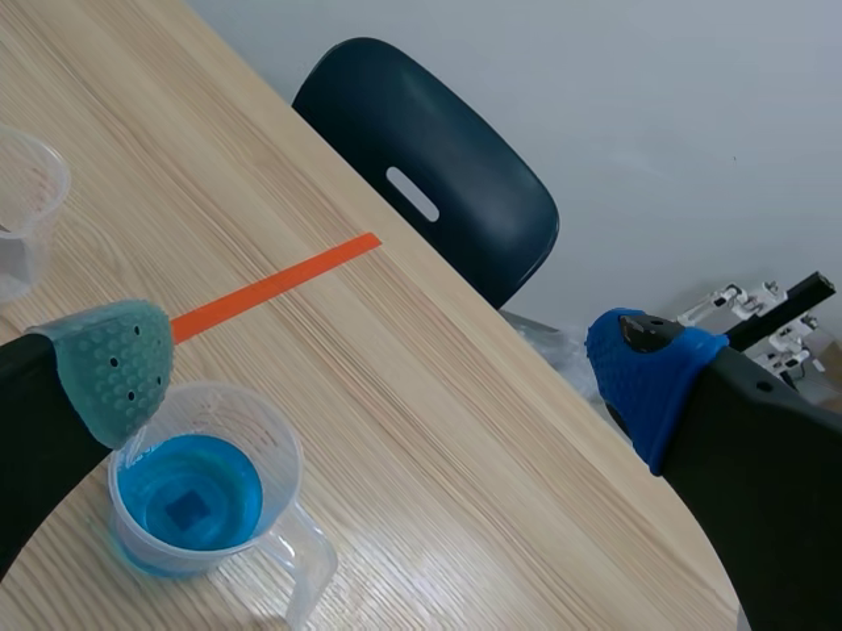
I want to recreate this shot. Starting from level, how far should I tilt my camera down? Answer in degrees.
41
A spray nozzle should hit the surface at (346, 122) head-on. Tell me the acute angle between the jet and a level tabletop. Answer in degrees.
19
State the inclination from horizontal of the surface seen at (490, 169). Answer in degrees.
48
